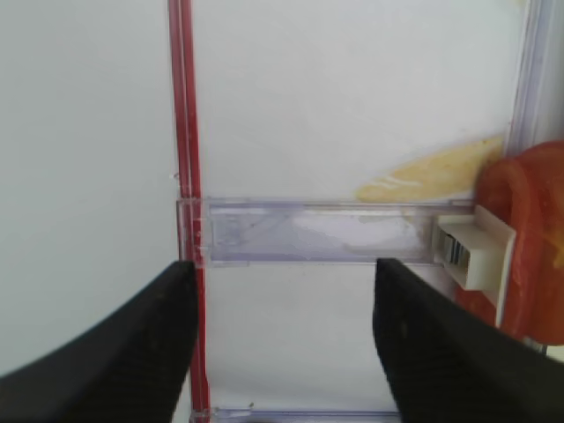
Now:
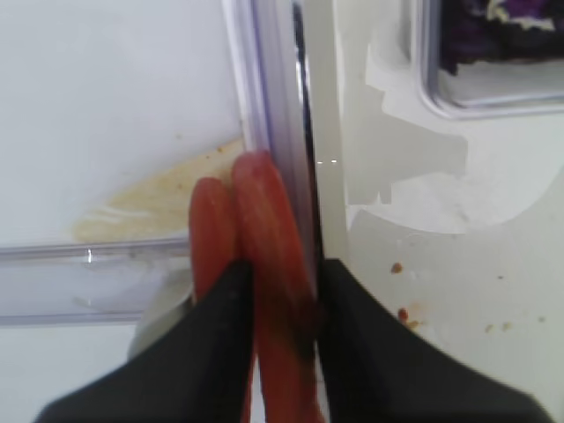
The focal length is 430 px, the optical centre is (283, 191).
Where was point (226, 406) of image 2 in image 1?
on the gripper
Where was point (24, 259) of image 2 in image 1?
[312, 211]
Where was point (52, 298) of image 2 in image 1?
[323, 243]
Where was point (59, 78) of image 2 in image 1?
[388, 83]
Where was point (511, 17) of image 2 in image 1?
out of view
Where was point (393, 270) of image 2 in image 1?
out of view
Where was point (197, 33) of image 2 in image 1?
[494, 62]
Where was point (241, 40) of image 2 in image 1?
[522, 70]
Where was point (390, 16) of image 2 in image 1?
out of view
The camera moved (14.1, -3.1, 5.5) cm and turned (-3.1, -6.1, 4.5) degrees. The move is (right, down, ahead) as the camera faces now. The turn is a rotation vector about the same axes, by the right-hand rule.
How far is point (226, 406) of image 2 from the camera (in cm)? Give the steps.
Same point in image 1: it moves with the camera, so can't triangulate
Depth ≈ 7.4 cm
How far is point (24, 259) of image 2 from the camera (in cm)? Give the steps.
Same point in image 1: (312, 211)
Lens distortion: small
With the camera's turn undone = (312, 211) rotated by (3.1, 6.1, -4.5) degrees = (359, 184)
Disparity in x = 359 - 24 = 335 px
Pixels from centre = 359 - 283 = 76 px
Depth = (focal length · move right - pixels from centre · move ahead) / disparity = (430 · 14.1 - 76 · 5.5) / 335 = (6063 - 418) / 335 = 5645 / 335 = 16.9 cm
